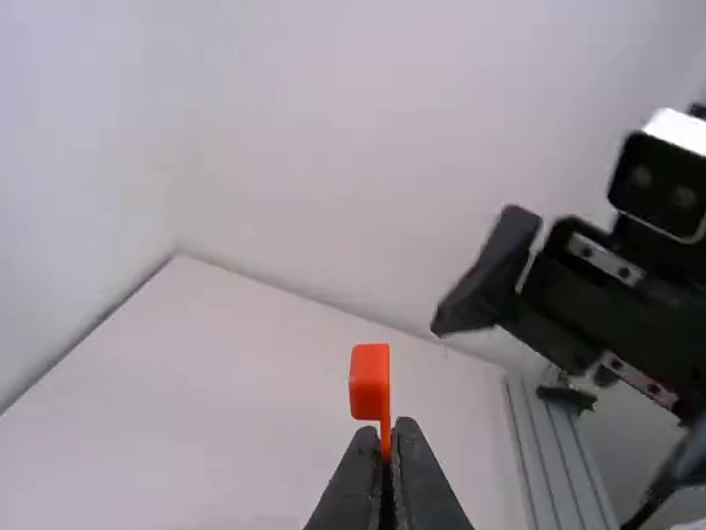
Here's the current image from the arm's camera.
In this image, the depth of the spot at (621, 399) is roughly ninety-nine centimetres.
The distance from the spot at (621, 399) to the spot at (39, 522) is ninety-six centimetres.
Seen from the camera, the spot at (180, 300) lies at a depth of ninety centimetres.
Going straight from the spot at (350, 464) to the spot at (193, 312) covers eighty-five centimetres.
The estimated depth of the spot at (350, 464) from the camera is eight centimetres.
